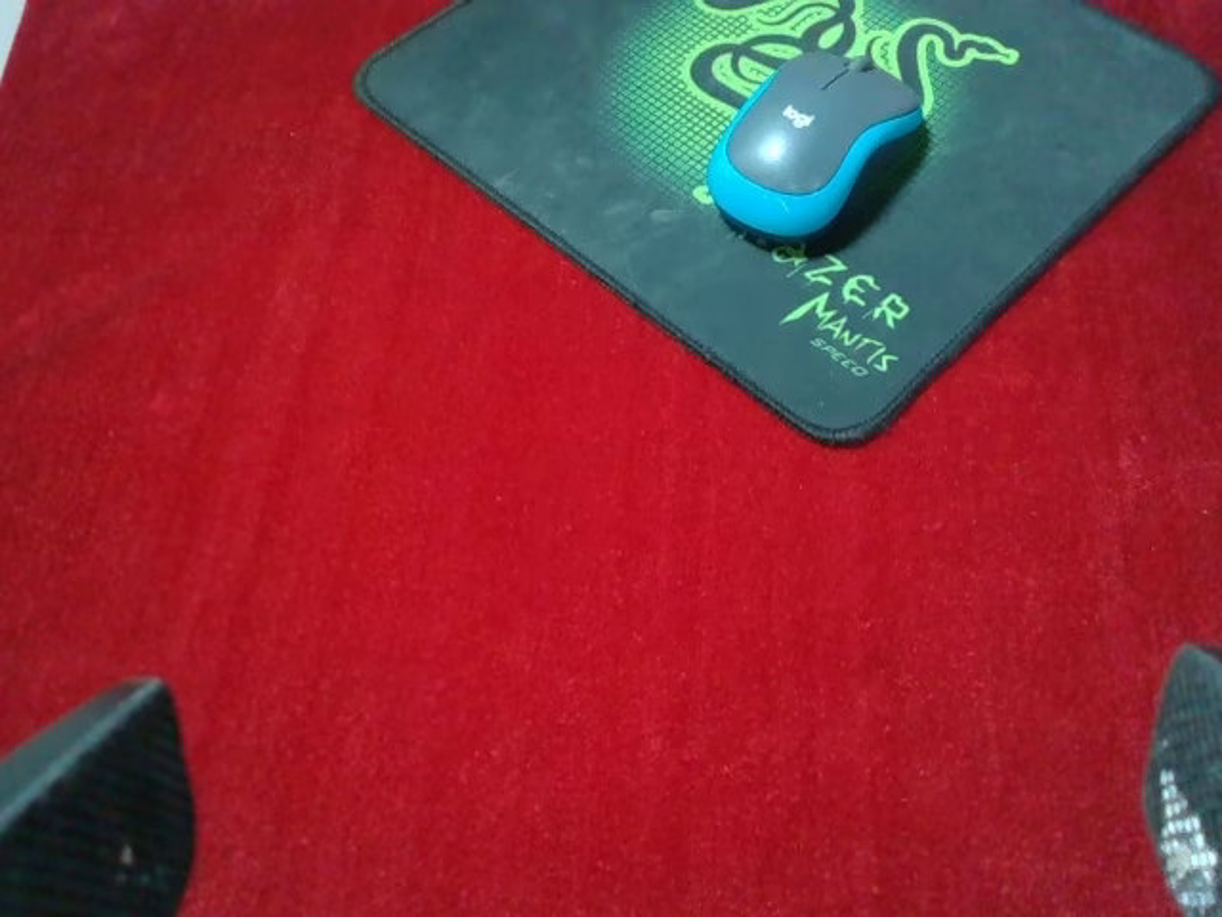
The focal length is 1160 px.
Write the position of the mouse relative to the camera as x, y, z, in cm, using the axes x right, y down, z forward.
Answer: (6.4, -10.4, 42.0)
